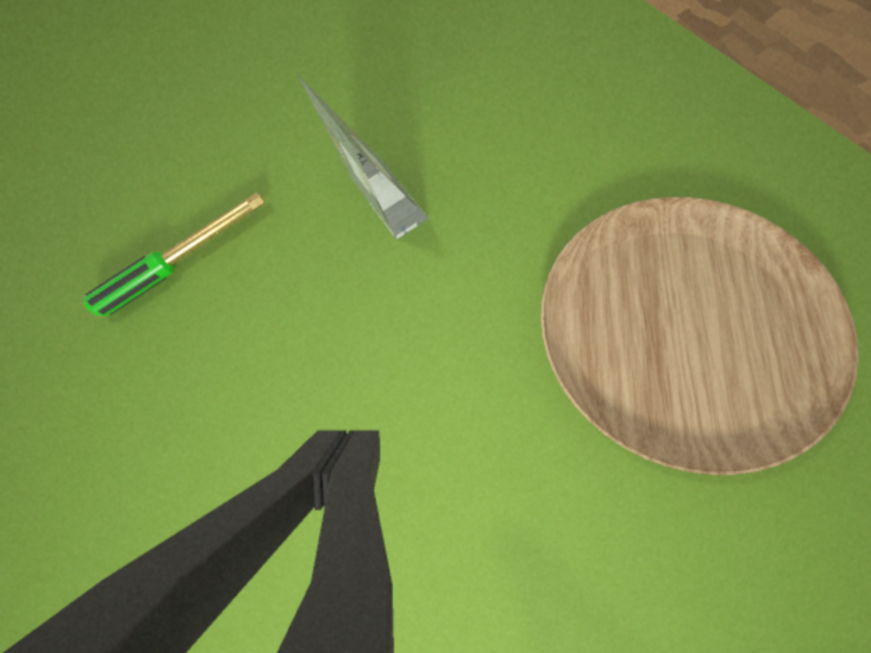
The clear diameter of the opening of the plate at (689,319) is 0.16 m.
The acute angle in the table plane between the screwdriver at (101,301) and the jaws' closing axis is 36°.
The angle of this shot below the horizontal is 69°.
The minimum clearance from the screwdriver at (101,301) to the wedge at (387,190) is 0.07 m.
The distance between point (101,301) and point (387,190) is 0.22 m.
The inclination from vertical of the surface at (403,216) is 0°.
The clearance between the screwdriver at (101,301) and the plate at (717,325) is 0.21 m.
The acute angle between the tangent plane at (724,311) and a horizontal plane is 0°.
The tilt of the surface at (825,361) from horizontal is 25°.
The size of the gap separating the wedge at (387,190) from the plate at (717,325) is 0.10 m.
